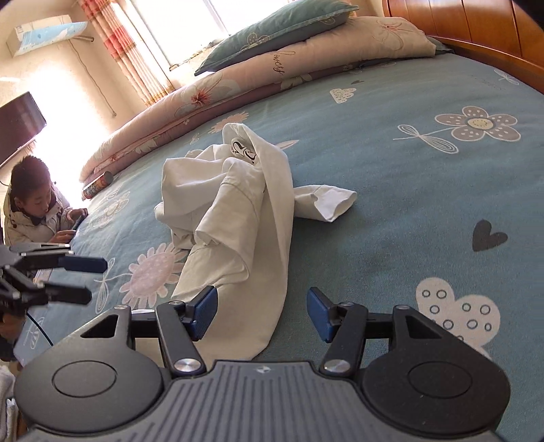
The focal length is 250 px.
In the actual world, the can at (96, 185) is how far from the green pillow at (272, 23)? ~43.1 inches
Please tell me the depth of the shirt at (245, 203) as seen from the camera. 8.1 inches.
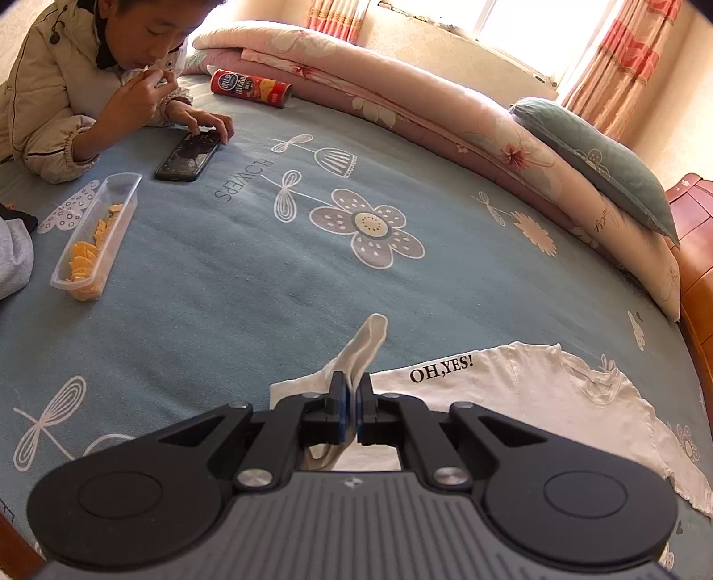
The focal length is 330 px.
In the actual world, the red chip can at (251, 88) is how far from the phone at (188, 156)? ~13.6 inches
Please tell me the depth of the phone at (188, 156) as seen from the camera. 18.6 inches.
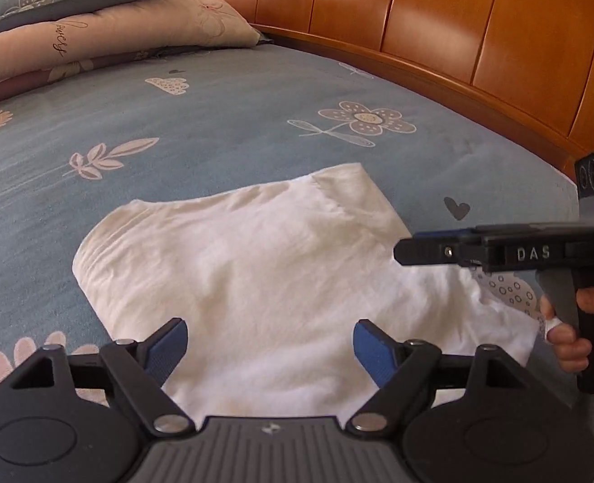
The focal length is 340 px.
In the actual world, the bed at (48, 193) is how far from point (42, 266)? ~4.3 inches
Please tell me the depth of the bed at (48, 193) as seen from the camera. 11.0 inches.
